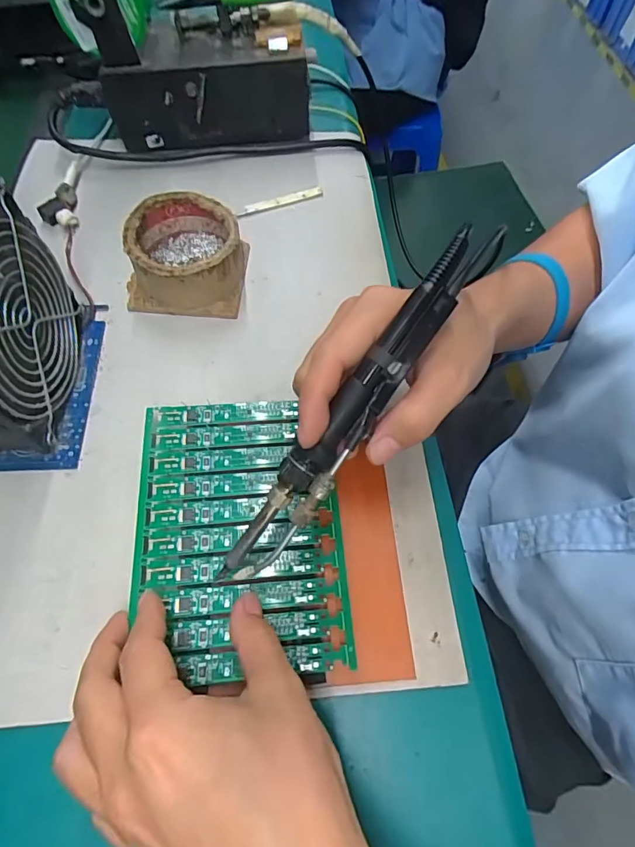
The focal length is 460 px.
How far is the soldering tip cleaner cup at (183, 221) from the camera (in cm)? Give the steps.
Endpoints: (183, 191), (183, 316)
True size: about 9.7 cm
Size in pixels = 316 - 191 = 125 px
Distance = focal length * true size / size in pixels = 460 * 9.7 / 125 = 35.7 cm
